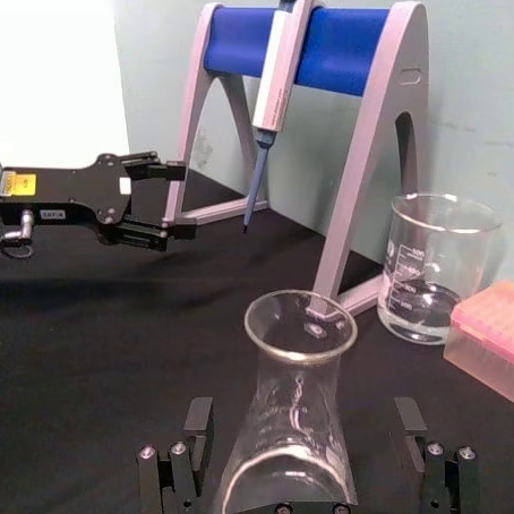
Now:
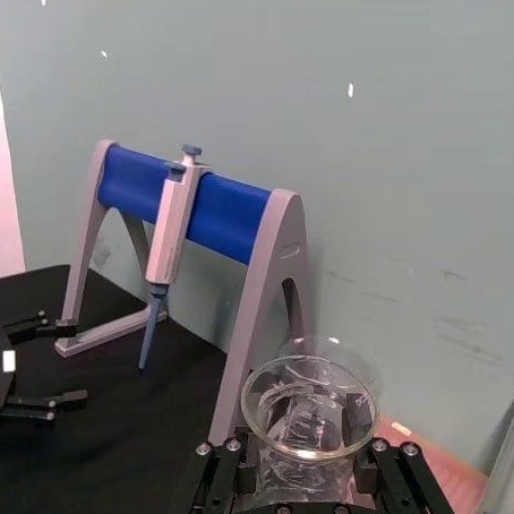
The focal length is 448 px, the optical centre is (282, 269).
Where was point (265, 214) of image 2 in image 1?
[385, 30]
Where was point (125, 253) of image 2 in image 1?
[226, 145]
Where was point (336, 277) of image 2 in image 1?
[457, 129]
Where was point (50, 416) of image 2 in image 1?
[163, 234]
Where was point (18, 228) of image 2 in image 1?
[126, 141]
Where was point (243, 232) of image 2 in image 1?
[358, 61]
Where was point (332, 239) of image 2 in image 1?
[454, 83]
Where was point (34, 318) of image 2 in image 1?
[147, 157]
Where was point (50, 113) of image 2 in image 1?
[154, 11]
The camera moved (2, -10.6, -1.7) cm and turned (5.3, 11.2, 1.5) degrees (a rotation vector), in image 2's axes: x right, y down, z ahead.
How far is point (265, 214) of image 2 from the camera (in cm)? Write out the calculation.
Match in image 1: (385, 30)
Lens distortion: small
Corrected for the turn = (385, 30) rotated by (-5.3, -11.2, -1.5) degrees = (288, 84)
Parallax in y = 84 − 214 = -130 px
Pixels from centre = 84 − 269 = -185 px
Depth = (focal length × move down − pixels from centre × move ahead) ÷ parallax = (448 × (-10.6) − (-185) × (-1.7)) ÷ (-130) = (-4748.8 − 314.5) ÷ (-130) = -5063.3 ÷ (-130) = 38.9 cm
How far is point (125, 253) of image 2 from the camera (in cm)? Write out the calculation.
Match in image 1: (226, 145)
Lens distortion: small
Corrected for the turn = (226, 145) rotated by (-5.3, -11.2, -1.5) degrees = (133, 187)
Parallax in y = 187 − 253 = -66 px
Pixels from centre = 187 − 269 = -82 px
Depth = (focal length × move down − pixels from centre × move ahead) ÷ parallax = (448 × (-10.6) − (-82) × (-1.7)) ÷ (-66) = (-4748.8 − 139.4) ÷ (-66) = -4888.2 ÷ (-66) = 74.1 cm
